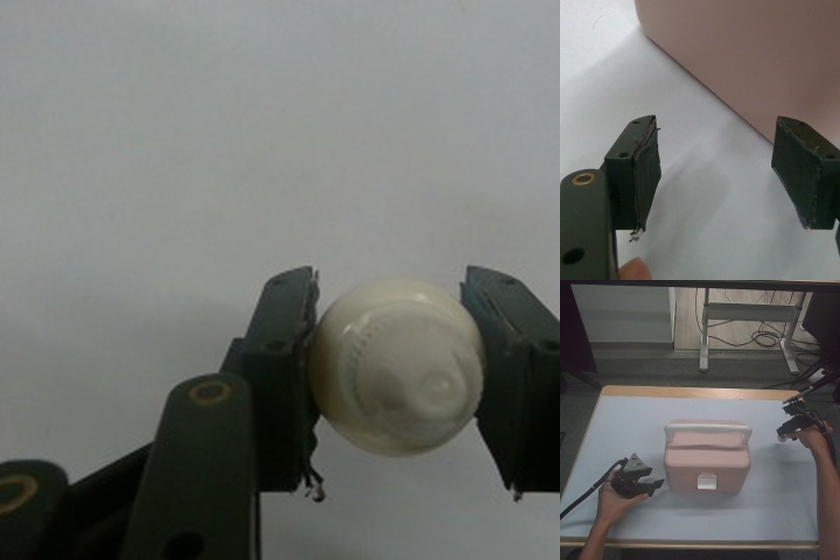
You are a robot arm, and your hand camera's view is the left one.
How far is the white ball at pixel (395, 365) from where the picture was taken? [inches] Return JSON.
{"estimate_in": 3.1}
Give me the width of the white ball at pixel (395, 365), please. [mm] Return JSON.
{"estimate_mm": 28}
